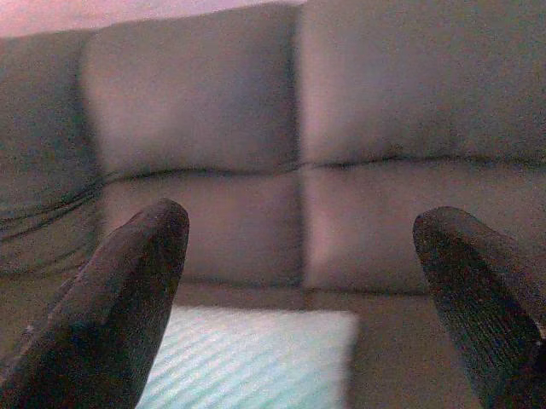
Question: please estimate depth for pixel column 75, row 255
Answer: Pixel column 75, row 255 sits about 875 millimeters away.

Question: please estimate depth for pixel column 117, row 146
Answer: Pixel column 117, row 146 sits about 816 millimeters away.

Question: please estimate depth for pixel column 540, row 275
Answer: Pixel column 540, row 275 sits about 65 millimeters away.

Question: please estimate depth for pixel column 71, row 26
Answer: Pixel column 71, row 26 sits about 858 millimeters away.

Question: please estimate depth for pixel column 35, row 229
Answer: Pixel column 35, row 229 sits about 872 millimeters away.

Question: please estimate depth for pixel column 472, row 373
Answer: Pixel column 472, row 373 sits about 75 millimeters away.

